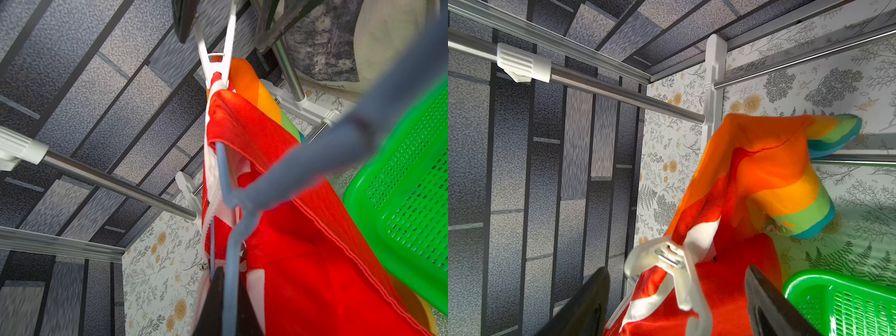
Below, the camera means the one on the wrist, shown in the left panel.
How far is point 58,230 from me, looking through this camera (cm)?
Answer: 56.3
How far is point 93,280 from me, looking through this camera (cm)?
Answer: 60.0
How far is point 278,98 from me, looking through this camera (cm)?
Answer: 50.1
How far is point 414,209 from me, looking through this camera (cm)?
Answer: 28.3
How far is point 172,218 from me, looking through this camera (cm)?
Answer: 60.4
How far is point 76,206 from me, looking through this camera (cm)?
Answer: 54.7
